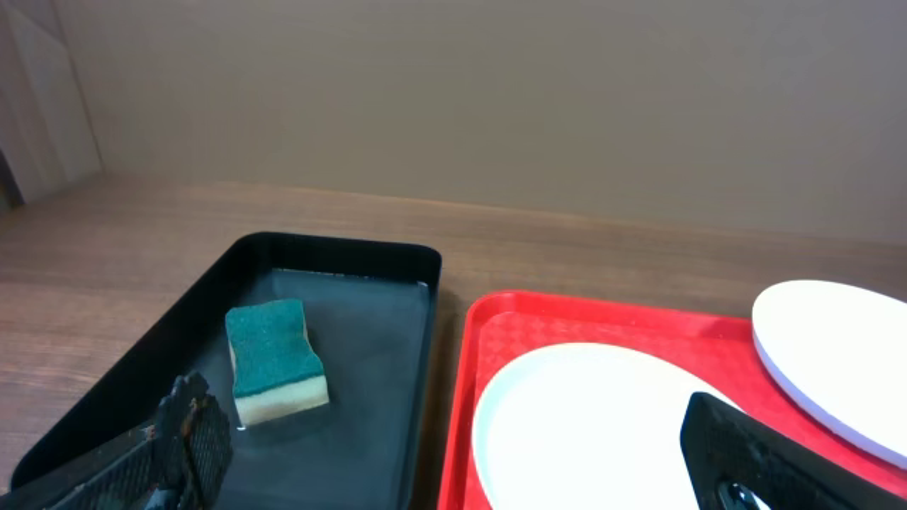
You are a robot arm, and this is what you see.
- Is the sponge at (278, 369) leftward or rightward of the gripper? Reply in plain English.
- In the photo, the sponge at (278, 369) is found to the left of the gripper.
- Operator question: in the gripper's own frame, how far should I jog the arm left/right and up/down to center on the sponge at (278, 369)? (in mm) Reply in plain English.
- The alignment correction needed for the sponge at (278, 369) in the gripper frame is 111 mm to the left and 119 mm down.
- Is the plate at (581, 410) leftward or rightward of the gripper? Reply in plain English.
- In the photo, the plate at (581, 410) is found to the right of the gripper.
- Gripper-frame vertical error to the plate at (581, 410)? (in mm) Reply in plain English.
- In the gripper frame, the vertical correction needed to align with the plate at (581, 410) is 162 mm down.
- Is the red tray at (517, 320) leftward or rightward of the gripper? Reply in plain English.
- In the photo, the red tray at (517, 320) is found to the right of the gripper.
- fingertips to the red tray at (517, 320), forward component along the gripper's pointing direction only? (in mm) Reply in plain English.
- Projected onto the approach axis, the distance from the fingertips to the red tray at (517, 320) comes to 263 mm.
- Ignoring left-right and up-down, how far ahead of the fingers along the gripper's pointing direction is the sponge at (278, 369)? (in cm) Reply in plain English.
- To be level with the sponge at (278, 369), the gripper must still advance 15.8 cm.
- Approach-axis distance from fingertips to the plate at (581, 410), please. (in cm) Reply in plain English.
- Along the tool axis, the plate at (581, 410) sits beyond the tool tip by 16.6 cm.
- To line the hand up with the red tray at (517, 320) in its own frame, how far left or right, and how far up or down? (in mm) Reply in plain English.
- Aligning the claw with the red tray at (517, 320) in gripper coordinates takes 54 mm to the right and 154 mm down.
